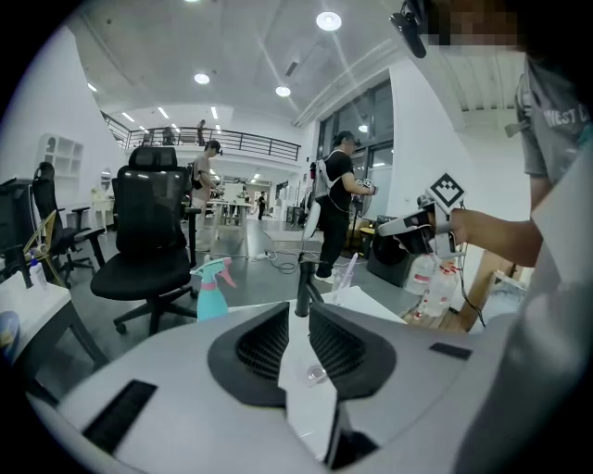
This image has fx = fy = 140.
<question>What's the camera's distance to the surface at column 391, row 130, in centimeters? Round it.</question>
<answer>244</answer>
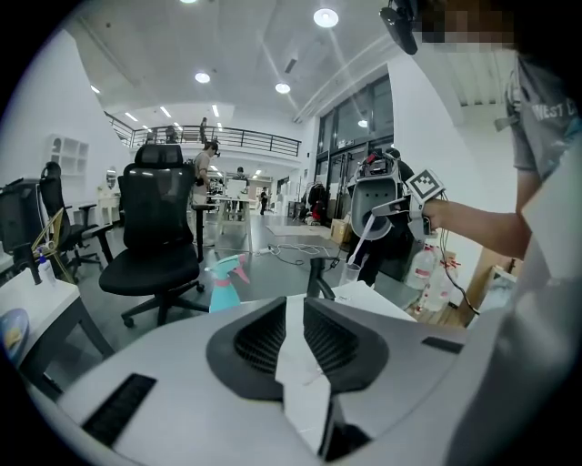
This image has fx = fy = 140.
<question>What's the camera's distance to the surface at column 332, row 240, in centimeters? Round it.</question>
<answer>313</answer>
